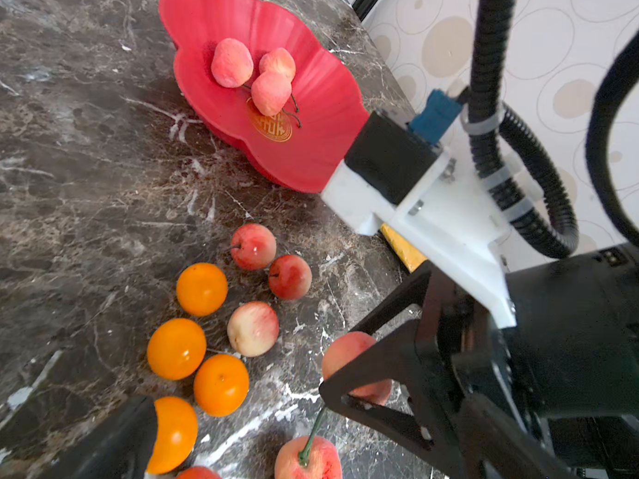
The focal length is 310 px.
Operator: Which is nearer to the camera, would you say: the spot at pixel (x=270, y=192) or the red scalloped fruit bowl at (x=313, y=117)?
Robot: The spot at pixel (x=270, y=192) is the nearer one.
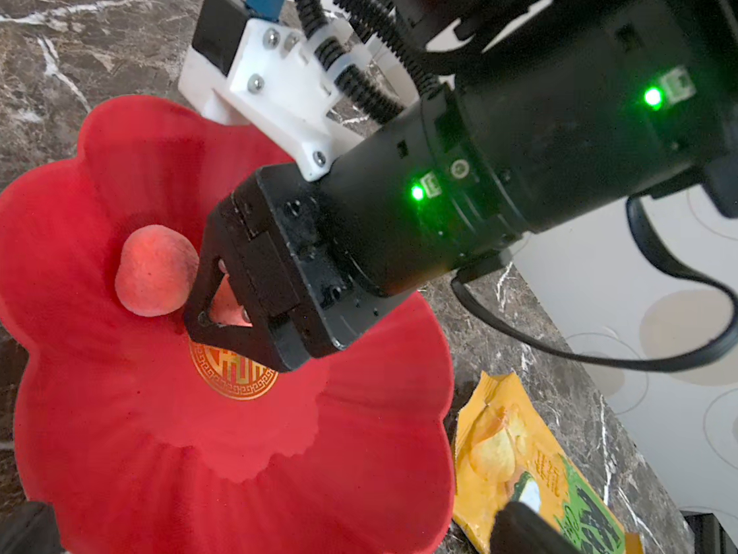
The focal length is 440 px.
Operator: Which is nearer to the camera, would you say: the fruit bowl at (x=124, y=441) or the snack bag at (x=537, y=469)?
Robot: The fruit bowl is the nearer one.
